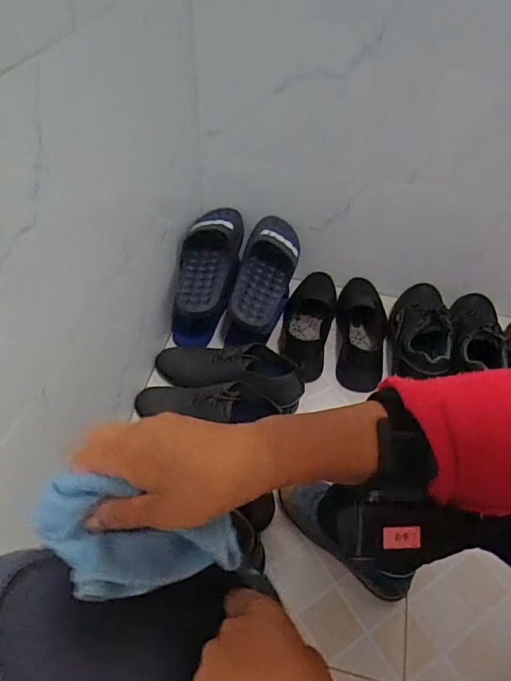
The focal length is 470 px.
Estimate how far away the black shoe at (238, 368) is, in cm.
87.1
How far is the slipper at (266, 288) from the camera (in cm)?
92.1
